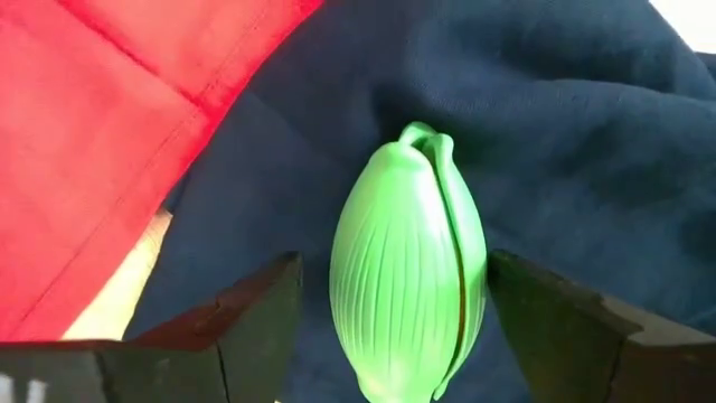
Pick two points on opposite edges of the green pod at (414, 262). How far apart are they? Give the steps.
Physical size ≈ 4.4 cm
Edges: (330, 262), (486, 262)
Size in the image = 486 − 330 = 156 px
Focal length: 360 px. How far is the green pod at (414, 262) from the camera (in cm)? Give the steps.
Depth = focal length × physical size ÷ size in the image = 360 × 4.4 ÷ 156 = 10.2 cm
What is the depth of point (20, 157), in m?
0.128
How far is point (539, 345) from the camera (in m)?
0.080
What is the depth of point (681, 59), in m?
0.104
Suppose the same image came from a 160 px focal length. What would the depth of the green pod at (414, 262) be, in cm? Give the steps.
Depth = focal length × physical size ÷ size in the image = 160 × 4.4 ÷ 156 = 4.5 cm
